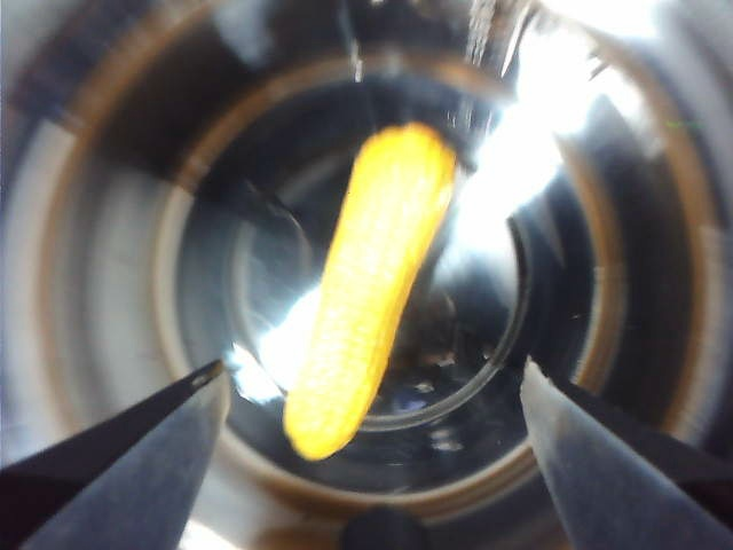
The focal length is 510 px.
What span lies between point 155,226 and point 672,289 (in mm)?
208

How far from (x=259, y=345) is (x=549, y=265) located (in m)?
0.14

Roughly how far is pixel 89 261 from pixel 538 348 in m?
0.19

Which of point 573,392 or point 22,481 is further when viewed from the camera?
point 573,392

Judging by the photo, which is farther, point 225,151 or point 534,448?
point 225,151

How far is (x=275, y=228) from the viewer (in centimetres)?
25.4

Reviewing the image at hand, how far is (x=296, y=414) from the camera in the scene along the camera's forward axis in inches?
7.43

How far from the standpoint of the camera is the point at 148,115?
199 millimetres

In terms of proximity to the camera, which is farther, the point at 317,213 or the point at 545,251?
the point at 317,213

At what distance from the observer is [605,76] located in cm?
16.7

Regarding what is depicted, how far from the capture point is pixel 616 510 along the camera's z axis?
0.09 meters

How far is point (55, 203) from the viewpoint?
0.18m

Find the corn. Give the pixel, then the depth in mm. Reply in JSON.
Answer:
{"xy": [369, 288], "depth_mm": 182}

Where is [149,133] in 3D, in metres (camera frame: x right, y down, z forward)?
(-0.090, -0.056, 0.206)

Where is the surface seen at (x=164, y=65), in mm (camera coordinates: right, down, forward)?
(-77, -76, 190)

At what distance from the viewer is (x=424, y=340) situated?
24.3 centimetres

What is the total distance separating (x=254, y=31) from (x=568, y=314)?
17.3 centimetres

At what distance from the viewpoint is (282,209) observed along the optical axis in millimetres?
253
